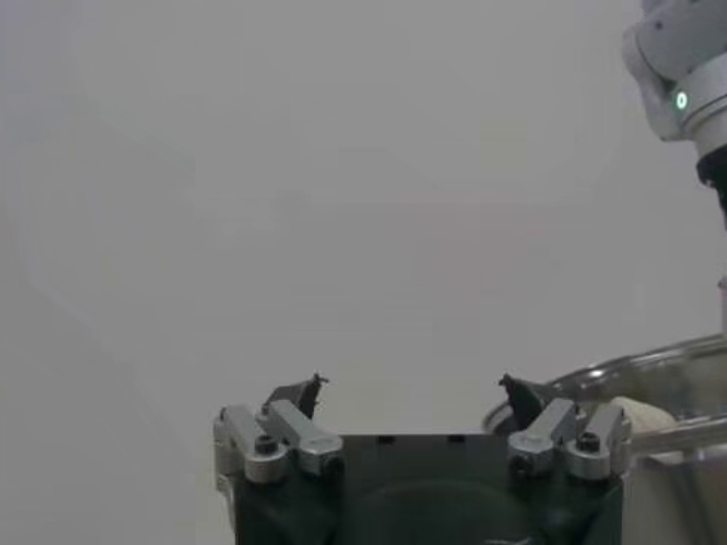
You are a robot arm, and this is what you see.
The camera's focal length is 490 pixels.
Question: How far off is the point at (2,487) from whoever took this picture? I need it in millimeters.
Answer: 514 millimeters, roughly.

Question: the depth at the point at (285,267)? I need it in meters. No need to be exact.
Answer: It's roughly 0.57 meters from the lens.

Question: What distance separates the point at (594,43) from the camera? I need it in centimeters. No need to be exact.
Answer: Maybe 66 centimeters.

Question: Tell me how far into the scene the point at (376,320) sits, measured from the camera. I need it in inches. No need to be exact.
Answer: It's about 23 inches away.

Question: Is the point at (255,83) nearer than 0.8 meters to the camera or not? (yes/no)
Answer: yes

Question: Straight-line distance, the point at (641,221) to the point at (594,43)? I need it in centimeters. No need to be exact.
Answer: Just about 25 centimeters.

